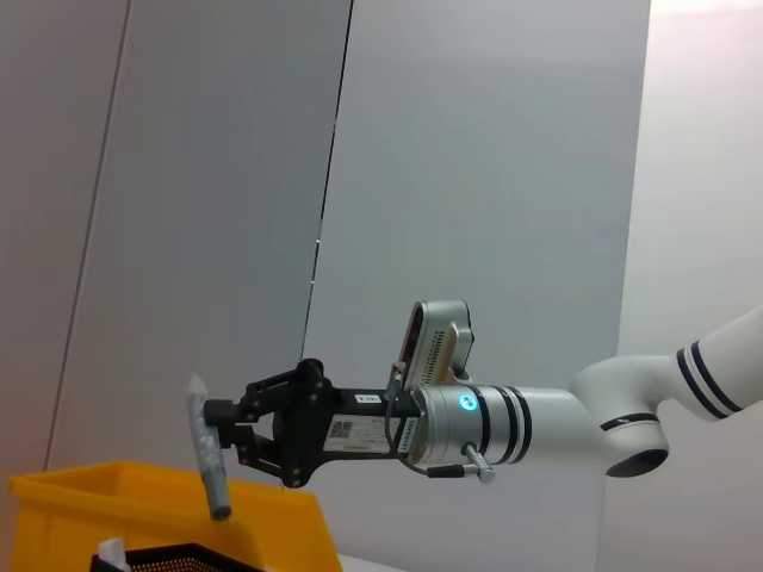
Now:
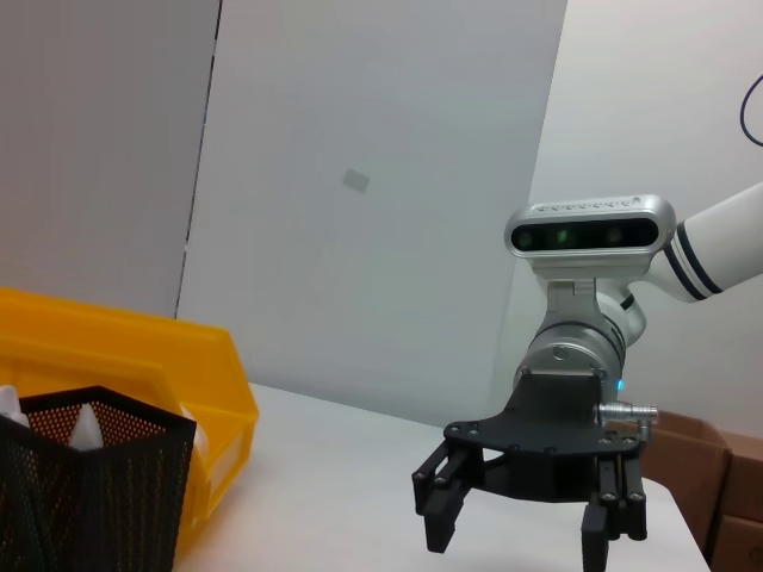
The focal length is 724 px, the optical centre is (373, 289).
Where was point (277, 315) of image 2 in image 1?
[375, 486]
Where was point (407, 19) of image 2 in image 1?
[485, 209]
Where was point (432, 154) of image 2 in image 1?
[516, 326]
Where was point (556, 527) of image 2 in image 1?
out of view
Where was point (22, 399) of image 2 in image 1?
[128, 552]
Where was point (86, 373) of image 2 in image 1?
[185, 532]
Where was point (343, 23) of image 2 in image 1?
[429, 216]
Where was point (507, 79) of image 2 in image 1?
[582, 255]
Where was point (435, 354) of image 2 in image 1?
[534, 527]
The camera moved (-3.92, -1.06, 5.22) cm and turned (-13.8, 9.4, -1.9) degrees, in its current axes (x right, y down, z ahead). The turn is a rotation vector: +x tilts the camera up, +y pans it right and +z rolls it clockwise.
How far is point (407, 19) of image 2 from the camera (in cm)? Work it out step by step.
Match in image 1: (485, 209)
Lens distortion: small
Without the rotation = (485, 209) rotated by (13.8, -9.4, 1.9) degrees = (373, 28)
Shift in x = 373 − 407 = -34 px
Pixels from centre = 373 − 373 = 0 px
Depth = (focal length × move right − pixels from centre × move ahead) ÷ shift = (724 × (-3.92) − 0 × 5.22) ÷ (-34) = (-2838.08 − 0) ÷ (-34) = -2838.08 ÷ (-34) = 83.5 cm
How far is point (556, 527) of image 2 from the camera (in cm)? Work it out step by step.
Match in image 1: out of view, so can't triangulate
Estimated depth ≈ 60.1 cm
